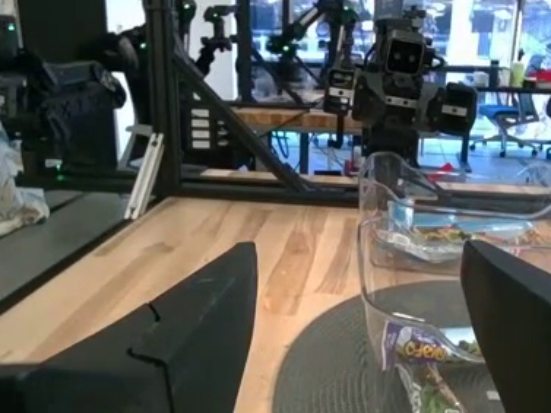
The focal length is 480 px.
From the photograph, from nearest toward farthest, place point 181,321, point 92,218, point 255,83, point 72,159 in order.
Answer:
point 181,321
point 92,218
point 72,159
point 255,83

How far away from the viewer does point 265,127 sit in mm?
1841

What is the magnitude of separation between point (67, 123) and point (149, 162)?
0.225m

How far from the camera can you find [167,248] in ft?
2.036

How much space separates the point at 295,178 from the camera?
78.2 cm

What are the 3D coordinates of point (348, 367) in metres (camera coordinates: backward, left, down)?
(-0.387, -0.060, 0.130)

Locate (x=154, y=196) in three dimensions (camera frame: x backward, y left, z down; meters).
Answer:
(-0.825, 0.200, -0.018)

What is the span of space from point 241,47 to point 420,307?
89.26 inches

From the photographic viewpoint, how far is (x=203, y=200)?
80.9cm

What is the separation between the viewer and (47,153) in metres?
0.870

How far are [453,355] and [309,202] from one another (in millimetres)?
458

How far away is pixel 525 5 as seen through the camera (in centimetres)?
436.5

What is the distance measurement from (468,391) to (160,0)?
662mm

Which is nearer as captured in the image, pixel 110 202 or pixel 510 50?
pixel 110 202

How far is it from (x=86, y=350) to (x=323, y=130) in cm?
175.6

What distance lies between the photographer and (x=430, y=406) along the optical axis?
318mm

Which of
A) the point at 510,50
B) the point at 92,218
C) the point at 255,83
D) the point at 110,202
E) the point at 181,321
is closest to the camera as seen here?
the point at 181,321

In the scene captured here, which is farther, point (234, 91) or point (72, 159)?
point (234, 91)

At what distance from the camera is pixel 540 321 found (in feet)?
0.235

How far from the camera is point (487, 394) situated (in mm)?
345

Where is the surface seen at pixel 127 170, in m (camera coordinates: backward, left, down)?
(-0.889, 0.262, -0.067)

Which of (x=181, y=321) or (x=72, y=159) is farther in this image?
(x=72, y=159)

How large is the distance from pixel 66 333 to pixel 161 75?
0.441 metres
